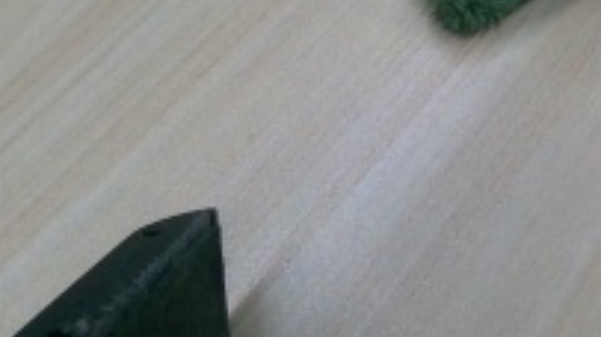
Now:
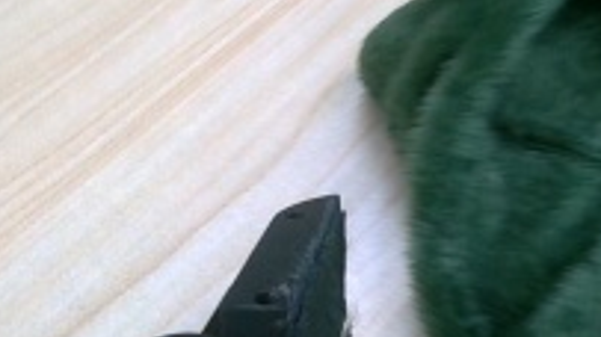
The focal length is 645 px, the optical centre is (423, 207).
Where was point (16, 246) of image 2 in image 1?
out of view
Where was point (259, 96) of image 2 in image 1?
out of view
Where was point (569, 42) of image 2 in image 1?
out of view
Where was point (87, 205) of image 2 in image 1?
out of view
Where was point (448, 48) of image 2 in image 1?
out of view
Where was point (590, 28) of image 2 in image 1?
out of view
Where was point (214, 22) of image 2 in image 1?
out of view
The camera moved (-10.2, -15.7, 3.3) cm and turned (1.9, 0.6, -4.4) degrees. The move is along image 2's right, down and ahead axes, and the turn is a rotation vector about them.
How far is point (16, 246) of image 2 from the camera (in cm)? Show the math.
Same point in image 1: out of view, so can't triangulate
Depth by eye ~ 15.8 cm
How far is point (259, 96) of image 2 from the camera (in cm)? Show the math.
Same point in image 1: out of view, so can't triangulate
Depth by eye ~ 18.5 cm
